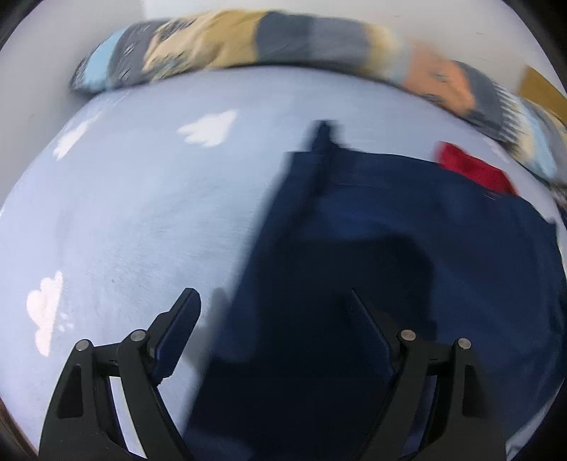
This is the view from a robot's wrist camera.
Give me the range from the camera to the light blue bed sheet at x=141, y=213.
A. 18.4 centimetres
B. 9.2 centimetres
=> A.
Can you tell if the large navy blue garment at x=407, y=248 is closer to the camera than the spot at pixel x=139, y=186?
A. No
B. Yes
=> B.
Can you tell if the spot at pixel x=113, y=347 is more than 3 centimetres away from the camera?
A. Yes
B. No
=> A.
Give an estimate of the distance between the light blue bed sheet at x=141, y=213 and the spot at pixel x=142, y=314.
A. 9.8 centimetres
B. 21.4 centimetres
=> A.
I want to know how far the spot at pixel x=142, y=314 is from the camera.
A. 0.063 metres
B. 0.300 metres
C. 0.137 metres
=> C.
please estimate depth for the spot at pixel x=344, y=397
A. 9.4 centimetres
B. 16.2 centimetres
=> A.
